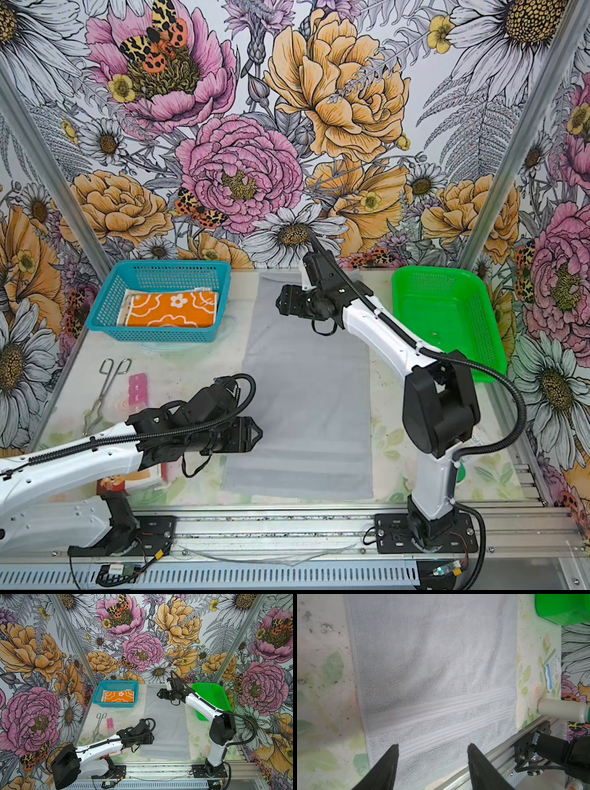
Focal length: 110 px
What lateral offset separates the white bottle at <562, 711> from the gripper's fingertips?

right by 0.354 m

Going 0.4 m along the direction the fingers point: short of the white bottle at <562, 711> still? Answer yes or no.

no

